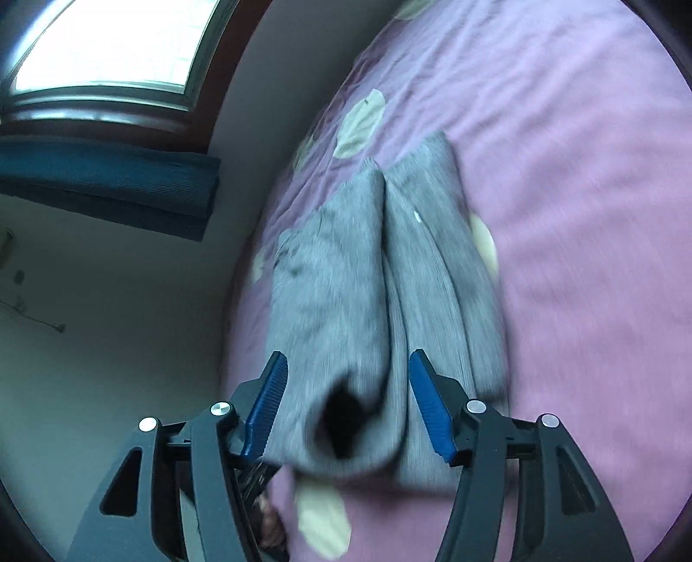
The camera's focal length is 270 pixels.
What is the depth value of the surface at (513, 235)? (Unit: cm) roughly 11.2 cm
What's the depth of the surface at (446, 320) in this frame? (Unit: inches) roughly 4.8 in
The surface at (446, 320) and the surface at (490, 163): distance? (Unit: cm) roughly 9.8 cm
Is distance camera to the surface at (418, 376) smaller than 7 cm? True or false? false
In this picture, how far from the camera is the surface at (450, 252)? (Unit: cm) roughly 13.4 cm
